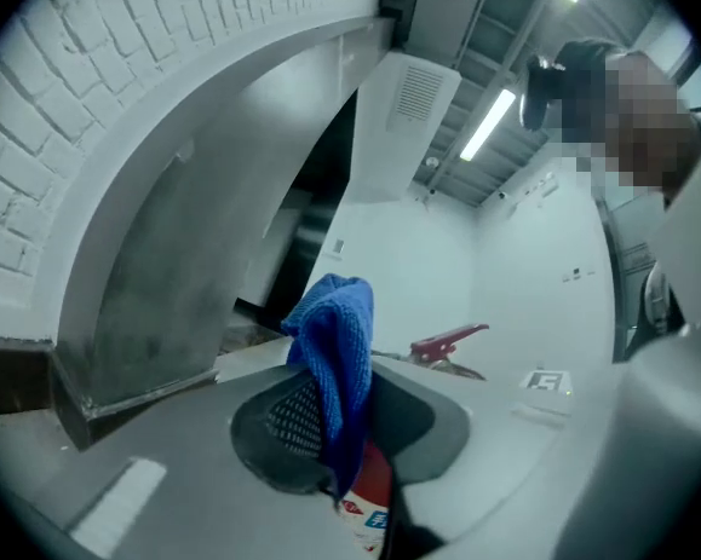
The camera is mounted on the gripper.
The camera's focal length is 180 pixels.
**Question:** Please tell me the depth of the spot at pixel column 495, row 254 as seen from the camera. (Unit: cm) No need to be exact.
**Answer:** Around 232 cm

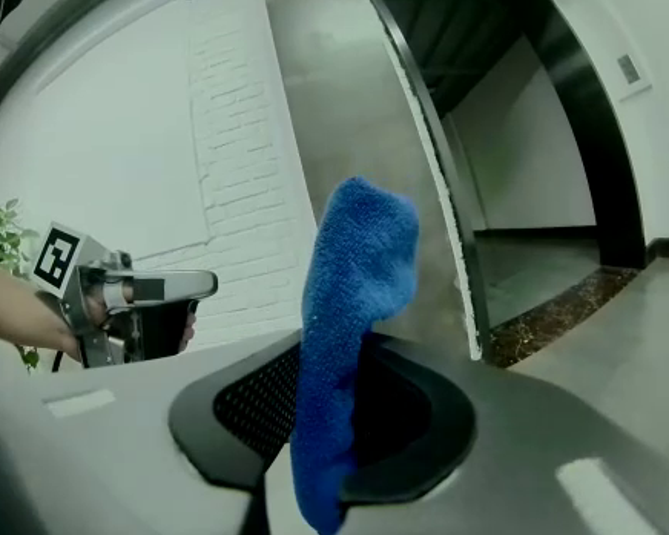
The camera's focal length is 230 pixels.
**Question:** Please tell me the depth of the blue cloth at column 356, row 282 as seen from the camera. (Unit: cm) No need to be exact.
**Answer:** Around 7 cm

